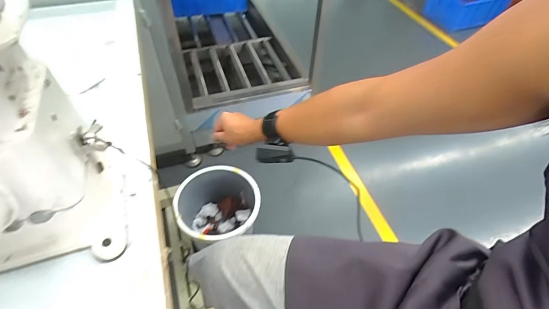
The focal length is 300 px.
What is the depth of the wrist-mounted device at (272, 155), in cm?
57.7
